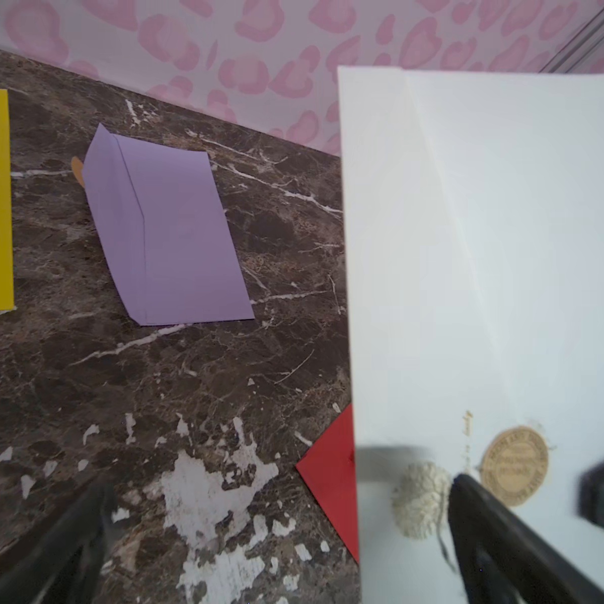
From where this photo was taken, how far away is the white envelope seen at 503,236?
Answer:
About 9.9 centimetres.
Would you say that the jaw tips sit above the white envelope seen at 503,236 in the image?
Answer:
No.
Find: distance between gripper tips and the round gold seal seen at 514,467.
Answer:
7.4 centimetres from the fingertips.
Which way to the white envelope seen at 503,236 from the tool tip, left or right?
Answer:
Going by the photo, right.
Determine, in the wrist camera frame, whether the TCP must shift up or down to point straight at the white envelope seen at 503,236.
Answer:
In the picture, up.
